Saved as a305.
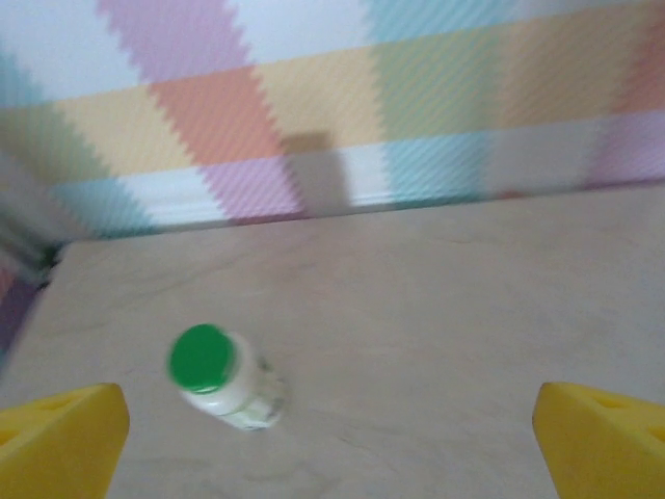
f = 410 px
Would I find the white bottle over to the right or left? left
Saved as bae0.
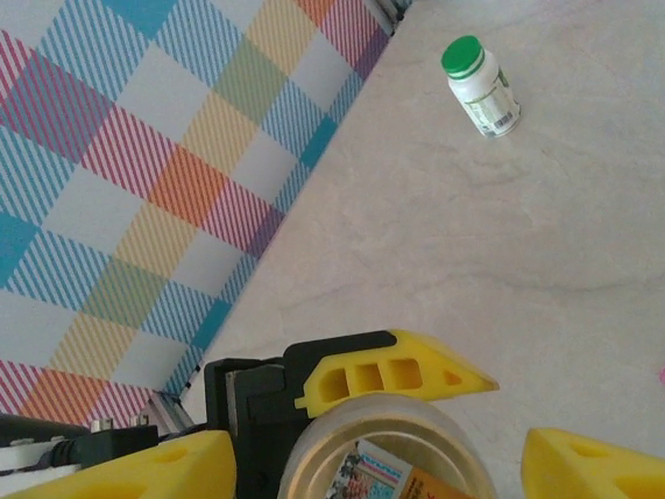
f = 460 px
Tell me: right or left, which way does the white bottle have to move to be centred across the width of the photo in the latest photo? left
